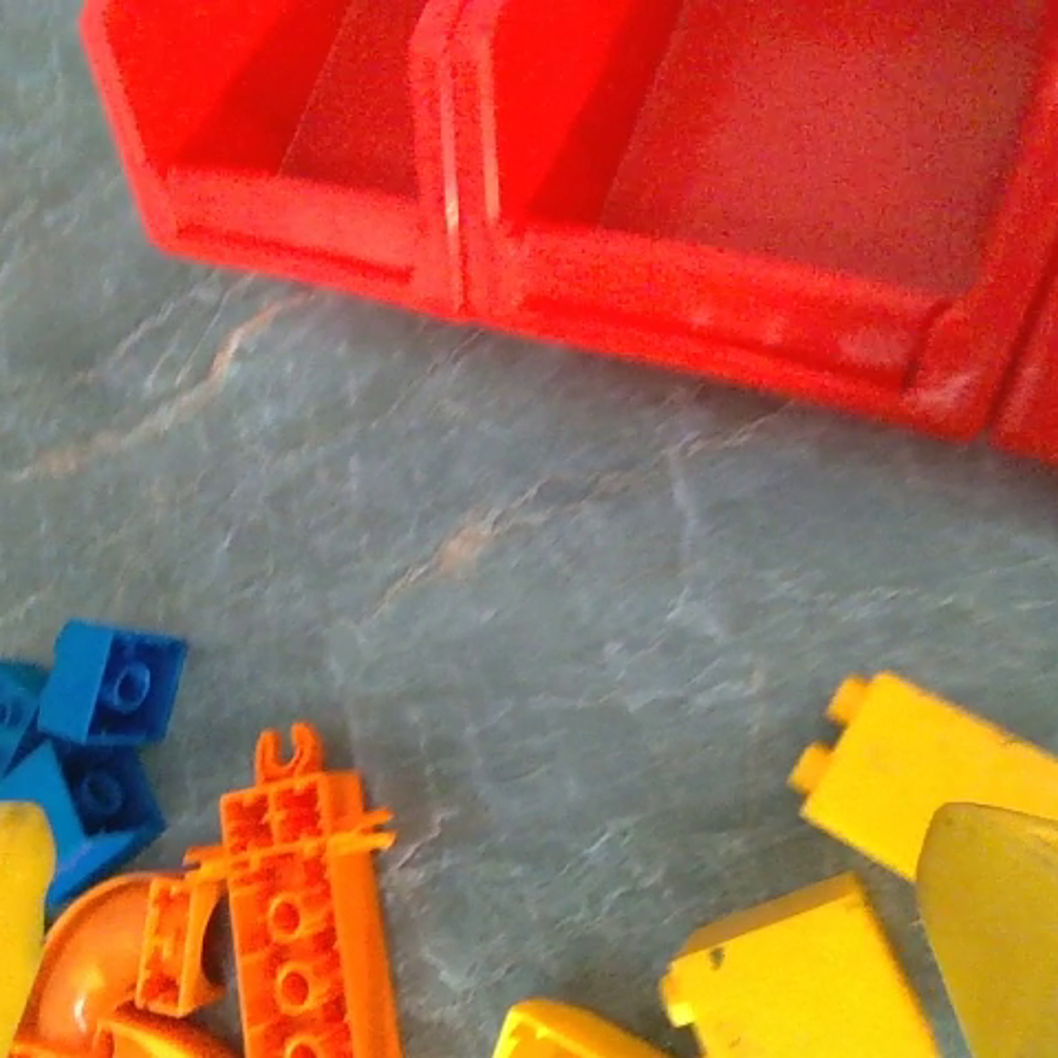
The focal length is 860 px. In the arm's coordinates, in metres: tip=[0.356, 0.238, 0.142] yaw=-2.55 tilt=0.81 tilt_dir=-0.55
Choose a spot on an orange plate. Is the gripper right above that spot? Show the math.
Orange plate: at (303, 893)
Where the gripper would land: (699, 798)
Error right in the picture: about -0.096 m
Error up in the picture: about -0.023 m
Picture right, in the arm's axes = (cos(yaw), sin(yaw)) = (cos(-2.55), sin(-2.55)) = (-0.830, -0.558)
Picture up, in the arm's axes = (-sin(yaw), cos(yaw)) = (0.558, -0.830)
Move = error right * picture right + error up * picture up = -0.096 * (-0.830, -0.558) + (-0.023) * (0.558, -0.830) = (0.067, 0.073) m
Goal = tip + move = (0.356, 0.238) + (0.067, 0.073) = (0.423, 0.311) m
Length of the move = sqrt(0.067^2 + 0.073^2) = 0.099 m
Lined up (within 0.02 m)? 0.099 >= 0.02, so no
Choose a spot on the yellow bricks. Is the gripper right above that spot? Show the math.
Yellow bricks: at (940, 772)
Where the gripper would land: (699, 798)
Error right in the picture: about 0.050 m
Error up in the picture: about 0.006 m
Picture right, in the arm's axes = (cos(yaw), sin(yaw)) = (cos(-2.55), sin(-2.55)) = (-0.830, -0.558)
Picture up, in the arm's axes = (-sin(yaw), cos(yaw)) = (0.558, -0.830)
Move = error right * picture right + error up * picture up = 0.050 * (-0.830, -0.558) + 0.006 * (0.558, -0.830) = (-0.038, -0.033) m
Goal = tip + move = (0.356, 0.238) + (-0.038, -0.033) = (0.318, 0.205) m
Length of the move = sqrt((-0.038)^2 + (-0.033)^2) = 0.050 m
Lined up (within 0.02 m)? 0.050 >= 0.02, so no
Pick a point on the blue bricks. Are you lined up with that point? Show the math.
Blue bricks: at (100, 695)
Where the gripper would land: (699, 798)
Error right in the picture: about -0.162 m
Error up in the picture: about 0.027 m
Picture right, in the arm's axes = (cos(yaw), sin(yaw)) = (cos(-2.55), sin(-2.55)) = (-0.830, -0.558)
Picture up, in the arm's axes = (-sin(yaw), cos(yaw)) = (0.558, -0.830)
Move = error right * picture right + error up * picture up = -0.162 * (-0.830, -0.558) + 0.027 * (0.558, -0.830) = (0.150, 0.068) m
Goal = tip + move = (0.356, 0.238) + (0.150, 0.068) = (0.506, 0.306) m
Length of the move = sqrt(0.150^2 + 0.068^2) = 0.165 m
Lined up (within 0.02 m)? 0.165 >= 0.02, so no
